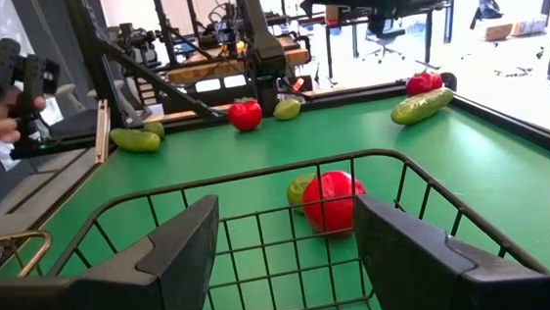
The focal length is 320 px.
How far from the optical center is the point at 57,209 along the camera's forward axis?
0.49m

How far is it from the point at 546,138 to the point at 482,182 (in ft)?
0.46

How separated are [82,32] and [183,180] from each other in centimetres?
41.0

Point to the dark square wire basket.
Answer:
[275, 268]

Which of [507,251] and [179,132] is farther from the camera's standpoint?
[179,132]

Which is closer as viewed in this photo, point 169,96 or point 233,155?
point 233,155

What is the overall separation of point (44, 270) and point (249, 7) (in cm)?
58.3

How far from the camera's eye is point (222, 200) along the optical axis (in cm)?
43.8

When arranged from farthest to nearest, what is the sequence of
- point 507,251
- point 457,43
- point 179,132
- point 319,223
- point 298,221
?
1. point 457,43
2. point 179,132
3. point 298,221
4. point 319,223
5. point 507,251

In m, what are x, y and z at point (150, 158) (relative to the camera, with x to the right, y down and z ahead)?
(-0.251, 0.007, 0.631)

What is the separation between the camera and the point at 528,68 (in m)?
3.30

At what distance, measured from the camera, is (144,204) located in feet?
1.51

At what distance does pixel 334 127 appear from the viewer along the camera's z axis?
63.2cm

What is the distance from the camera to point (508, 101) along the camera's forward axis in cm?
289.0

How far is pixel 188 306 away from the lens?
7.4 centimetres

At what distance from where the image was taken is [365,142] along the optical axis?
54.0 centimetres

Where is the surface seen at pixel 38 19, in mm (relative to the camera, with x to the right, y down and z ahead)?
(-2050, -1176, 2683)

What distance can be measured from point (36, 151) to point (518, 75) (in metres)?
4.01
